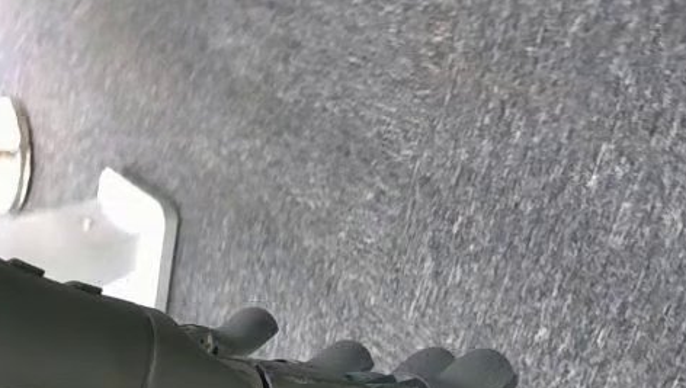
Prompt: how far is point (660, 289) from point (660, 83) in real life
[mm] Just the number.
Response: 209

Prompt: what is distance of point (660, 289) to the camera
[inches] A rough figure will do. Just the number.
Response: 25

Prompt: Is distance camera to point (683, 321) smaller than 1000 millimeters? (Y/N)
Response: Y

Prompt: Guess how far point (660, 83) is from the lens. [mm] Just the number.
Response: 626

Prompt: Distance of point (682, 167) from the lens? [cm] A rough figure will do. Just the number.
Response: 61

